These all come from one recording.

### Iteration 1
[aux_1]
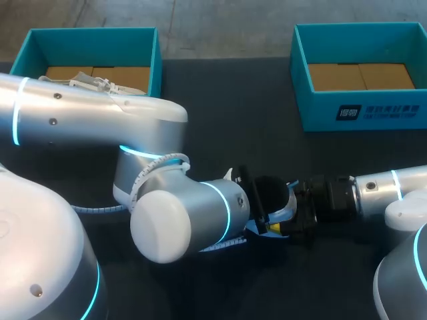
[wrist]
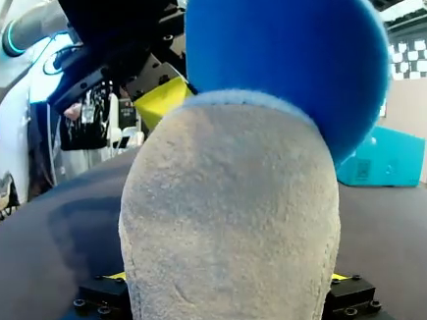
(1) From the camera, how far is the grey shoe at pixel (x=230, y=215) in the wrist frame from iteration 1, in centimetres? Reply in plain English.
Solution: Relative to the camera, the grey shoe at pixel (x=230, y=215) in the wrist frame from iteration 1 sits at a depth of 5.2 centimetres.

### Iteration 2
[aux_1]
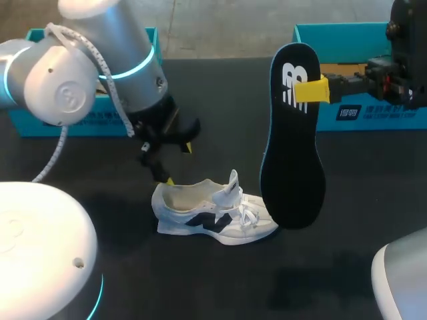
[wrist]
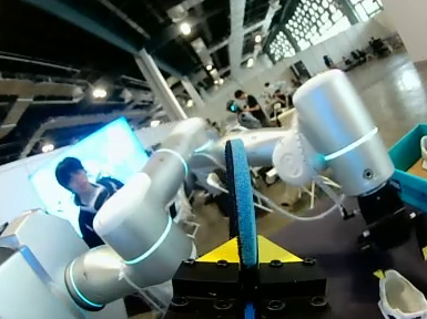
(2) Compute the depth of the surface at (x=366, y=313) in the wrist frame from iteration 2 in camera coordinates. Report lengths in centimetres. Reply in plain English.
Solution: The z-distance from the camera to the surface at (x=366, y=313) in the wrist frame from iteration 2 is 38.5 centimetres.
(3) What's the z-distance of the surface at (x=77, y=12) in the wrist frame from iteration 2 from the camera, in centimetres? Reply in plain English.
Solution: Measured from the camera, the surface at (x=77, y=12) in the wrist frame from iteration 2 is 350.9 centimetres away.
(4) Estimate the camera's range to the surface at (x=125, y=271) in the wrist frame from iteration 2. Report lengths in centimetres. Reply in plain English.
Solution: The surface at (x=125, y=271) in the wrist frame from iteration 2 lies at roughly 35.8 centimetres from the camera.
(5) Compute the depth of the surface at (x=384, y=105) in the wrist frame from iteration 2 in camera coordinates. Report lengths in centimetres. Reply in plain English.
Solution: The surface at (x=384, y=105) in the wrist frame from iteration 2 has a depth from the camera of 335.0 centimetres.
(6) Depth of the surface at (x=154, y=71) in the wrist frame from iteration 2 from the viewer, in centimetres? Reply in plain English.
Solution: Measured from the camera, the surface at (x=154, y=71) in the wrist frame from iteration 2 is 641.0 centimetres away.
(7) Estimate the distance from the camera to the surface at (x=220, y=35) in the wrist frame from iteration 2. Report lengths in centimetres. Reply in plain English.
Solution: From where the picture was taken, the surface at (x=220, y=35) in the wrist frame from iteration 2 is about 750.1 centimetres away.
